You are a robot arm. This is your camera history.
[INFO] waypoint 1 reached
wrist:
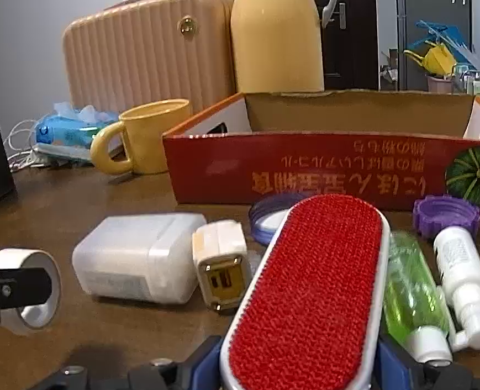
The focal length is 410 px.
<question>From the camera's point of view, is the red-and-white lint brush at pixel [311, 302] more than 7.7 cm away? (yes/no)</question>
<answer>yes</answer>
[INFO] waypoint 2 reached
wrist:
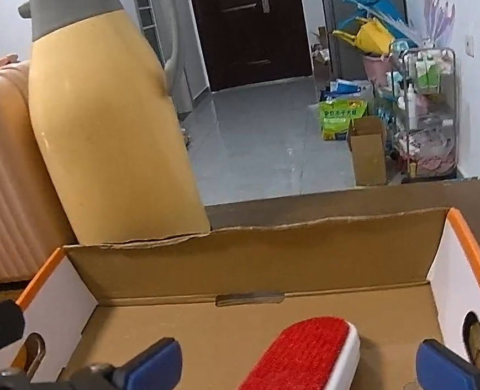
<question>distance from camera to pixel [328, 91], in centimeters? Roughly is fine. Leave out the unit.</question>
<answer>275</answer>
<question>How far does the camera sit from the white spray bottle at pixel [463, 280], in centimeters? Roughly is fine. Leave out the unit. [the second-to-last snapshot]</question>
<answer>20</answer>
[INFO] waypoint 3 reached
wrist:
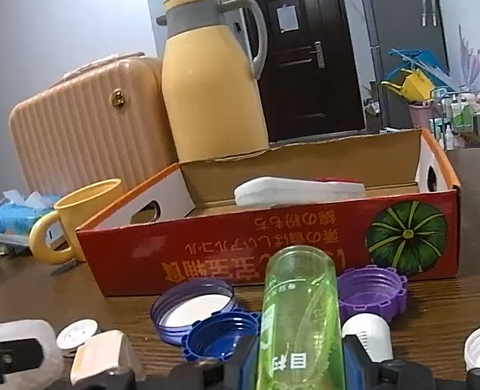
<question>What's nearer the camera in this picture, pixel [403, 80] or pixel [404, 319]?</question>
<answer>pixel [404, 319]</answer>
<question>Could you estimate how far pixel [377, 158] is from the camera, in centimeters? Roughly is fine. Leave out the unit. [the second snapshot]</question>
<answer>193</answer>
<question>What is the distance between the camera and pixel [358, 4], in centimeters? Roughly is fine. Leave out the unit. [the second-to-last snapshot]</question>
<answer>220</answer>
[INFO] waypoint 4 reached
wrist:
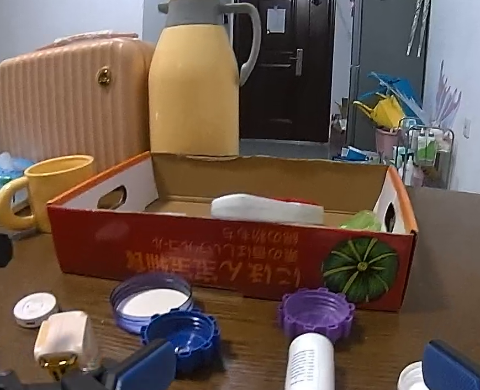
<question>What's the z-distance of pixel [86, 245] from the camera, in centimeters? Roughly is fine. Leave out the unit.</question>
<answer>36</answer>
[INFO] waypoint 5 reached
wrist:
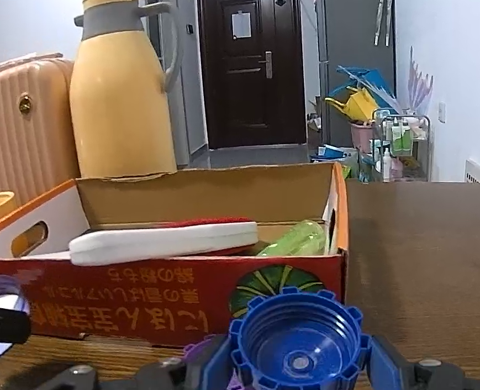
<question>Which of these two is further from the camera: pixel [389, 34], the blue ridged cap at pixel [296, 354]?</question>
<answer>pixel [389, 34]</answer>
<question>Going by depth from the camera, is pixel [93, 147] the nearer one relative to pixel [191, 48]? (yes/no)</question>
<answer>yes</answer>
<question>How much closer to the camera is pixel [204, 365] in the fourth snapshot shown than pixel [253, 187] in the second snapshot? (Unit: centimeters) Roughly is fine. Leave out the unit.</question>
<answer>214</answer>
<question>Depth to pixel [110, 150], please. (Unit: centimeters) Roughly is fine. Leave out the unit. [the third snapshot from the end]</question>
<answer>62</answer>
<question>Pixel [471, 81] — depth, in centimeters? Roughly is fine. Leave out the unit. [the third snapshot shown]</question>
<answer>201</answer>
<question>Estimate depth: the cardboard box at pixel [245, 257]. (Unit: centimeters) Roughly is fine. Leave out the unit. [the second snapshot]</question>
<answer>31</answer>
